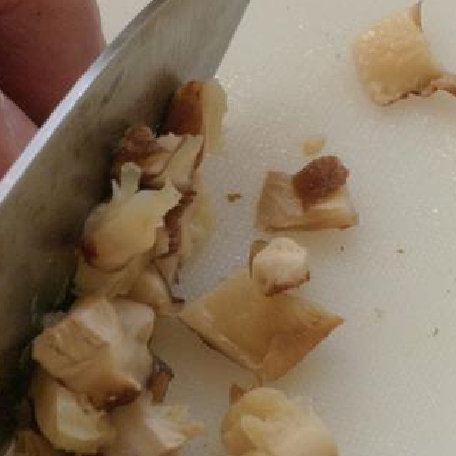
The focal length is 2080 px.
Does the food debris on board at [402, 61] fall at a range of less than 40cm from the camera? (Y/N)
Y
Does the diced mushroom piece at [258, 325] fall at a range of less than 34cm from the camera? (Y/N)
Y
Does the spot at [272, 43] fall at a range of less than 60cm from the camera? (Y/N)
Y
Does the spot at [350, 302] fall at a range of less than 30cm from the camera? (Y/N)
Y
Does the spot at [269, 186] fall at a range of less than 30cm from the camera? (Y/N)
Y
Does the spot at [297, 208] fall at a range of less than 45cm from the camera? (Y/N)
Y
